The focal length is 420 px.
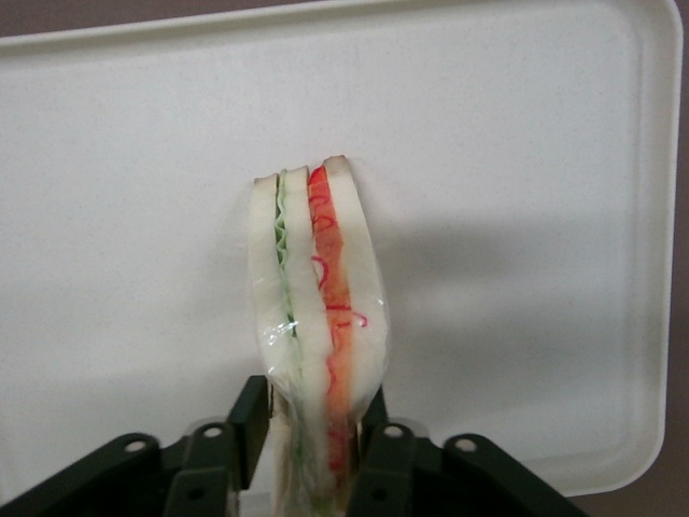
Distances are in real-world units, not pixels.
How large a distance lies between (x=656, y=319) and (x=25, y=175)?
33.4 centimetres

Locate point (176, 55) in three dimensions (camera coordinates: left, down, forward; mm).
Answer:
(80, -97, 193)

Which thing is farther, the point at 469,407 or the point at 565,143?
the point at 469,407

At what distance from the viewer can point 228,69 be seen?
195 mm

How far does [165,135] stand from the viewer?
0.200 meters

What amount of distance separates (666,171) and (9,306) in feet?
1.126

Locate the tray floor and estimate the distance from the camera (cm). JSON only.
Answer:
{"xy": [517, 162], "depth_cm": 20.8}

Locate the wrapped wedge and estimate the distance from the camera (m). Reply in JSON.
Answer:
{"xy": [318, 312], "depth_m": 0.138}

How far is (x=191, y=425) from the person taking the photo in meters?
0.229

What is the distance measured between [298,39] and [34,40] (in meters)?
0.120

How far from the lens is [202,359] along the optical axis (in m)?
0.222

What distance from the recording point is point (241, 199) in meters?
0.207

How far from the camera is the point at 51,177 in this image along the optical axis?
0.202 metres

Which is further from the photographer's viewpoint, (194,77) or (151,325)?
(151,325)

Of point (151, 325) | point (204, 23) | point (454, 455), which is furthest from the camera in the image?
point (151, 325)

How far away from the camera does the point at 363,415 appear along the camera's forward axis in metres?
0.132

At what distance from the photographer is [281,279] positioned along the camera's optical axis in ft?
0.473

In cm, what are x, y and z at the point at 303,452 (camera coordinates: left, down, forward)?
(1.4, 6.0, 13.1)

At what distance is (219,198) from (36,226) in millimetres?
92
